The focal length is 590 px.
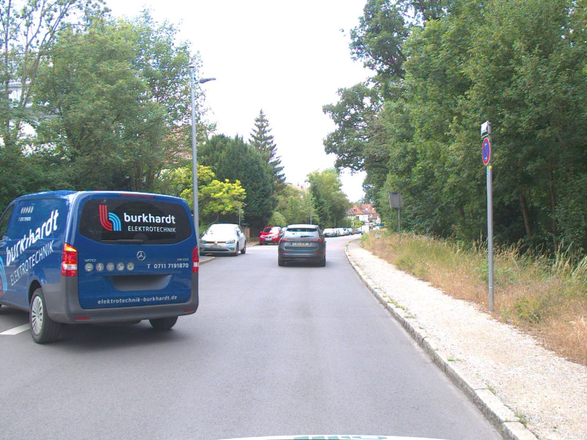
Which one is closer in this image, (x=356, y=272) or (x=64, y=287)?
(x=64, y=287)

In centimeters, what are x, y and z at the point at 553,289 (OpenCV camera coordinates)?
(387, 99, 873)

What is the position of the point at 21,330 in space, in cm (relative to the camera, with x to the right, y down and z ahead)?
(-392, 152, 865)

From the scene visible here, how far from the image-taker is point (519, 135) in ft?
49.9

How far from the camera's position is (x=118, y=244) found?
275 inches

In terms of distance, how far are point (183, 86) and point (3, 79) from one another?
915 centimetres

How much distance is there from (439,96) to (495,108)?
3321 mm

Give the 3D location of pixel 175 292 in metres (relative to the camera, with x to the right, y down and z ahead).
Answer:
(-1.49, 0.87, 7.49)

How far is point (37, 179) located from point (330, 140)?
178 ft

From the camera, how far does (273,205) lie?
59616mm

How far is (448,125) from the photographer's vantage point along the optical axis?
17.6 metres

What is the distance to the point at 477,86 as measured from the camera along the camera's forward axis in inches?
547

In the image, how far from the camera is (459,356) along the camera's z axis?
6394mm

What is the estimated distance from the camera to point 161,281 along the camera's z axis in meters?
7.40

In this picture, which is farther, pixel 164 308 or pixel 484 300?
pixel 484 300

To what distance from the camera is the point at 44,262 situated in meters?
7.51

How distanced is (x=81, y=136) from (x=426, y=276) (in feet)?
47.6

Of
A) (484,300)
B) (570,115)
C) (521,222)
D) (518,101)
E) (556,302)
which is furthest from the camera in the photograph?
(521,222)

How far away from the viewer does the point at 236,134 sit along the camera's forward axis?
52035mm

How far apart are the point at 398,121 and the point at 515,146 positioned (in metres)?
14.8

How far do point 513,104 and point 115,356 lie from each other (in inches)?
445

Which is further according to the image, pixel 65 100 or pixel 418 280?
pixel 65 100

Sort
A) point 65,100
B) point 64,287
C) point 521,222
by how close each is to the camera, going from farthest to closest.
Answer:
point 65,100 → point 521,222 → point 64,287
